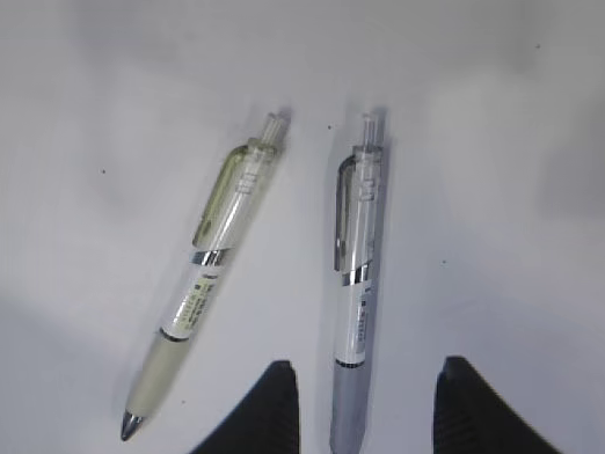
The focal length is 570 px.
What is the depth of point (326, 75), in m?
0.206
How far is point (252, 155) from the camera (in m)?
0.206
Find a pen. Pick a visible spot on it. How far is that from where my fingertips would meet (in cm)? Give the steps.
Where the fingertips would meet: pixel (361, 375), depth ≈ 12.1 cm
Pen: pixel (247, 165), depth ≈ 20.7 cm
Ahead = object depth - fingertip depth = 20.7 - 12.1 = 8.6 cm
Right of the fingertips ≈ -4.2 cm
Down from the fingertips ≈ -5.8 cm
Distance = √(ahead² + right² + down²) = √(8.6² + (-4.2)² + (-5.8)²) = 11.2 cm
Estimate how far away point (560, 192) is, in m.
0.209
